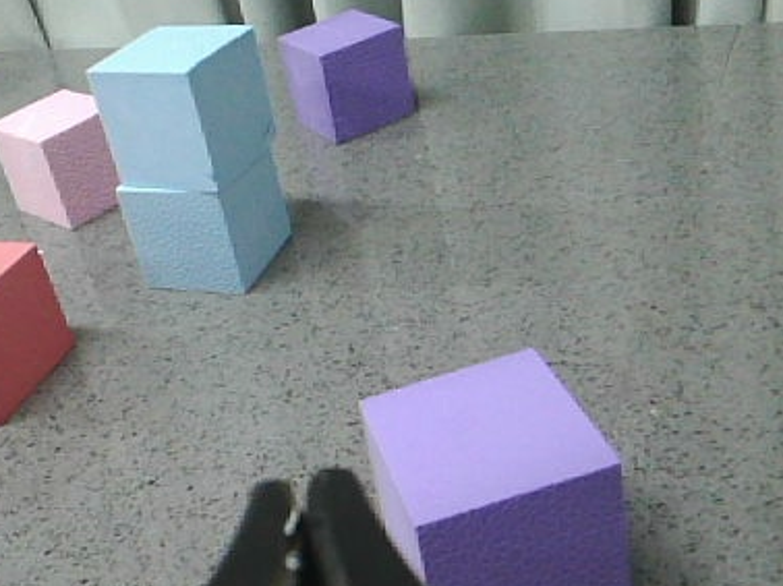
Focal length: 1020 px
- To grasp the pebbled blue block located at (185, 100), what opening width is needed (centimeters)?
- Approximately 8.2 cm.
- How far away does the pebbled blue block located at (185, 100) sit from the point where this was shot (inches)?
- Approximately 18.1 in.
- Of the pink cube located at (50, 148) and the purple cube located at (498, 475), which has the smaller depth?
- The purple cube.
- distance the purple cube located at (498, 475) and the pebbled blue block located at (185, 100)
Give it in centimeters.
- Approximately 24.4 cm.
